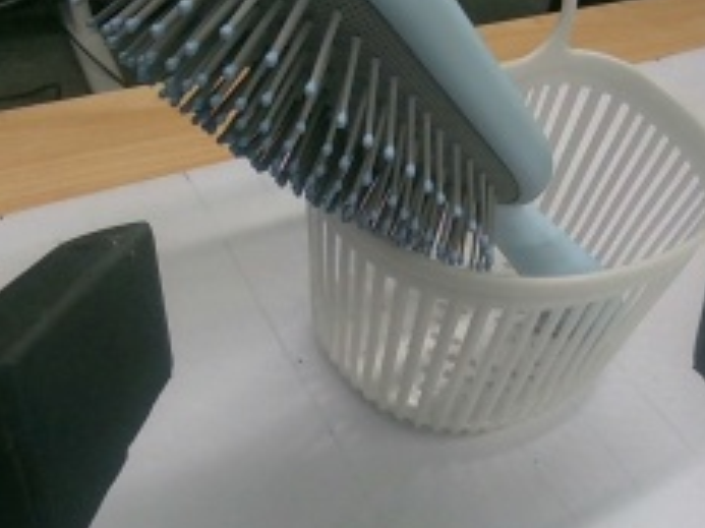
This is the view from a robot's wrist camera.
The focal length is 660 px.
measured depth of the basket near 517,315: 7.0 in
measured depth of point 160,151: 14.1 in
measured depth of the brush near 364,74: 4.8 in
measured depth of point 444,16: 4.6 in
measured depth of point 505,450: 9.4 in
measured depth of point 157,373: 3.8 in
